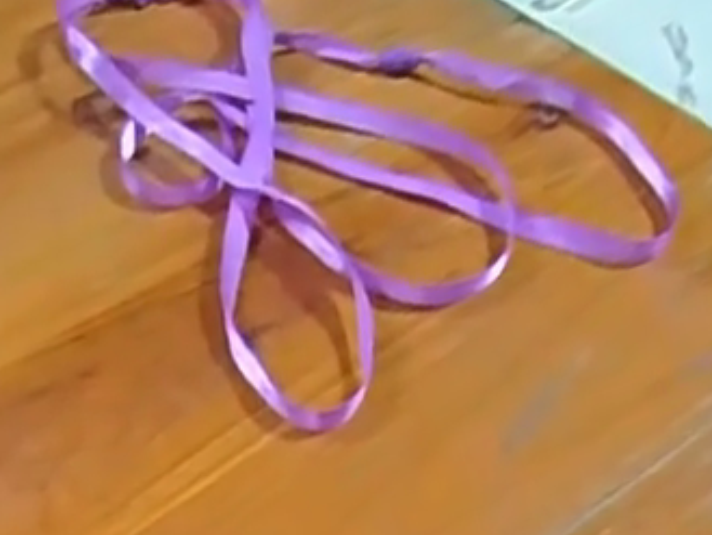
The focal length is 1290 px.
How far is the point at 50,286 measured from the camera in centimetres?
44.5

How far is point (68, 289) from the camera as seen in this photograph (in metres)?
0.444

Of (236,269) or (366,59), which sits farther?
(366,59)

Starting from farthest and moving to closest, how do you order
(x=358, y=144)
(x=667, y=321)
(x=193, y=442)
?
(x=358, y=144) → (x=667, y=321) → (x=193, y=442)

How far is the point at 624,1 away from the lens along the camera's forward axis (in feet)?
2.190

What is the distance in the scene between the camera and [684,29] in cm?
65.1

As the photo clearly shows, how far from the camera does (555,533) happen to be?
0.375 m

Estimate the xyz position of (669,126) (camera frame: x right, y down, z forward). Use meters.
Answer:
(0.121, -0.054, 0.507)

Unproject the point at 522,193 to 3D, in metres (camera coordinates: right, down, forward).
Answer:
(0.062, -0.027, 0.483)

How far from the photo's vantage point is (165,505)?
0.379 m

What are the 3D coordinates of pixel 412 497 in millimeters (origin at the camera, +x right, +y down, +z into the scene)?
(17, 68, 381)

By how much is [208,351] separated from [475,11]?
21.8 centimetres

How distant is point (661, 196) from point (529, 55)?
0.319 feet

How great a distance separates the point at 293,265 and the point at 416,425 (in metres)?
0.082

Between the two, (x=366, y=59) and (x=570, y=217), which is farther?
(x=366, y=59)

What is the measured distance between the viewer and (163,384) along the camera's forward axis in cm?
41.4

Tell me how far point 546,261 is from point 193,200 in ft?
0.423

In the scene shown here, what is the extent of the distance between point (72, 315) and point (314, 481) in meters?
0.109

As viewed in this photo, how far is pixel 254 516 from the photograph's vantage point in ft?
1.235

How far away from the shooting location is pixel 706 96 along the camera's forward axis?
61.1 centimetres

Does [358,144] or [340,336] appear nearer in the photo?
[340,336]

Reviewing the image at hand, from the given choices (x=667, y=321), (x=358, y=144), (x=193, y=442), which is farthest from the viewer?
(x=358, y=144)

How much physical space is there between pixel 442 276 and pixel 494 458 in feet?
0.259
